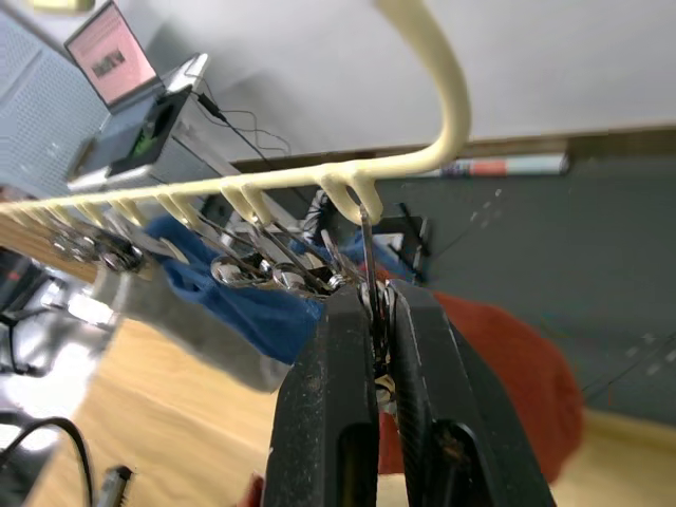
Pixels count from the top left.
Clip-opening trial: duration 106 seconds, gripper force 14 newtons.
> Determine whether point [151, 378] is located at a distance greater than 20 cm from the camera.
yes
> Range to the spot at [367, 259]?
10.2 cm
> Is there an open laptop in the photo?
Yes, there is.
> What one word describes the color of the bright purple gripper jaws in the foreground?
Black
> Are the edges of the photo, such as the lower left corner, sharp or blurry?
The lower left corner looks blurry.
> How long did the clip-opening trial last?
The trial lasted 106 seconds.
> Is point [106, 39] nearer to the point the photo was taken from than point [308, 368]?
no
